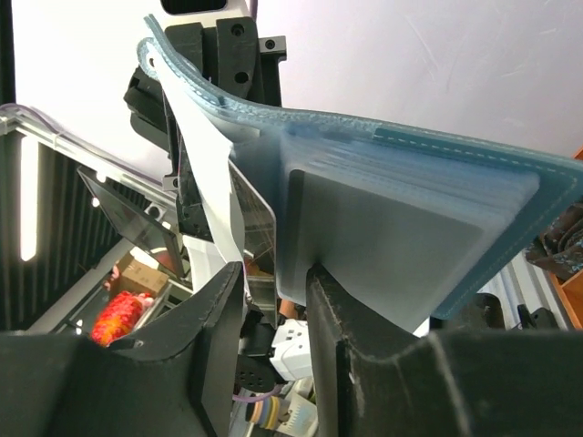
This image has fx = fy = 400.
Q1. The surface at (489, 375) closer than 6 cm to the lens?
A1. yes

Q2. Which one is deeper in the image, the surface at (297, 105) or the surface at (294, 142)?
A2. the surface at (297, 105)

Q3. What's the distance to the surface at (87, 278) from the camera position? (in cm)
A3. 437.9 cm

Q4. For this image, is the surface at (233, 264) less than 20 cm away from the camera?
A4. yes

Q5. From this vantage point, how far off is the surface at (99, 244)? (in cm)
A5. 442.2 cm

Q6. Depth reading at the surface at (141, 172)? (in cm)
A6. 78.5 cm

